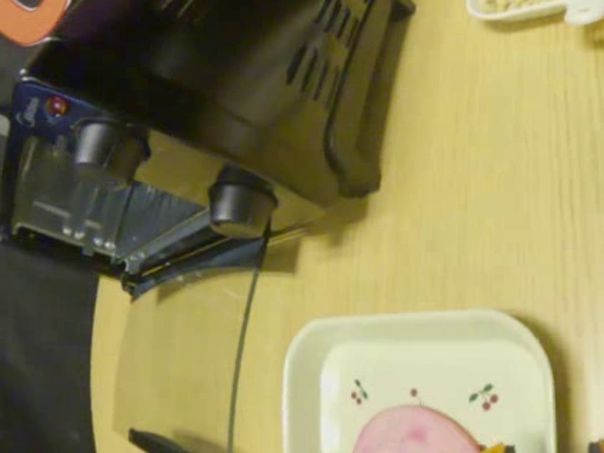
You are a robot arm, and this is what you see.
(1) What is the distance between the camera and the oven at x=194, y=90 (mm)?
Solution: 194 mm.
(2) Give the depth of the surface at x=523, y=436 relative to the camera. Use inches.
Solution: Roughly 5.7 in from the viewpoint.
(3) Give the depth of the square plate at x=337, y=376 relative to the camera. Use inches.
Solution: It's 9.2 in away.
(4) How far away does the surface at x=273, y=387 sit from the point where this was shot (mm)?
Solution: I'd estimate 286 mm.
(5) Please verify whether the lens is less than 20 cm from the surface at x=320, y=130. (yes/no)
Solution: No
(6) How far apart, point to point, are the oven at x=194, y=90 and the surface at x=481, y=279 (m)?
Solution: Best guess: 0.161 m.
